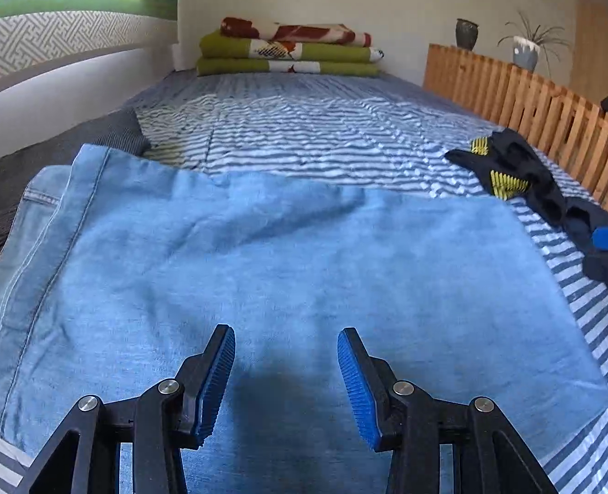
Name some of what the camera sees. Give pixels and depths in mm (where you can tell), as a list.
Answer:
- dark grey folded garment (20,168)
- wooden slatted rail (551,123)
- blue-and-white striped quilt (308,136): 430 mm

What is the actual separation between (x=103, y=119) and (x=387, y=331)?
39.2 cm

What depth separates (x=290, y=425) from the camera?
0.114m

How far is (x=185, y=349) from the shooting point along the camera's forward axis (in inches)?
5.33

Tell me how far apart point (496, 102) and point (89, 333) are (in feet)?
4.212

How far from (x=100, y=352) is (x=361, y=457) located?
0.148 meters

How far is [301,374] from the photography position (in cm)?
13.4

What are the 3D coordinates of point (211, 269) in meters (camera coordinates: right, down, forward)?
(-0.061, 0.015, 0.179)

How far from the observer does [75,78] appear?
45.7cm

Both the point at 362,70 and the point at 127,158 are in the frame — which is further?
the point at 362,70

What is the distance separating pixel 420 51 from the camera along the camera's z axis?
147.4 cm

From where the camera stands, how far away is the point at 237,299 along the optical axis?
16.5 cm

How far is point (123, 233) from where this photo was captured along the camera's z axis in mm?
178

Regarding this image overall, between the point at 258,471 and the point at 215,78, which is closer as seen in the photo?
the point at 258,471

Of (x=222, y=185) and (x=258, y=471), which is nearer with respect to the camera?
(x=258, y=471)

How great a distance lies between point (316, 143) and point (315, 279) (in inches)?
11.14

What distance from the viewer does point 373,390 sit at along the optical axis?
0.073 metres

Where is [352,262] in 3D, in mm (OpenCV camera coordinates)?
(34, 11, 199)
